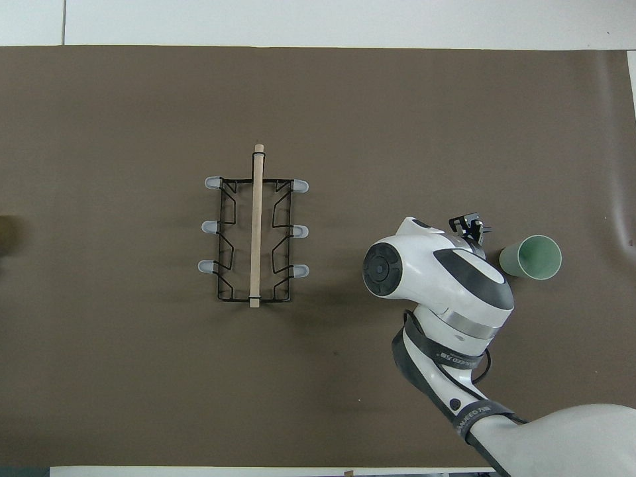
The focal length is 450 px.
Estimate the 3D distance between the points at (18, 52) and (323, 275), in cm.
74.0
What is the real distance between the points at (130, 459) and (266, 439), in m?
0.245
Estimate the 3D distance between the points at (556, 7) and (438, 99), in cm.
31.9
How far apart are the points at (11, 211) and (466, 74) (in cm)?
91.5
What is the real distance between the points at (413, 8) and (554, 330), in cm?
68.0
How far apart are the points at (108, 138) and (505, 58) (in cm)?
79.4
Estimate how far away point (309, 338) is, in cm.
83.8
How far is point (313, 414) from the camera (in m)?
0.818
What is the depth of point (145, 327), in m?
0.841
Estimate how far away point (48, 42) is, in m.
0.899
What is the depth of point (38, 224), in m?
0.855
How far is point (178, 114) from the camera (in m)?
0.886
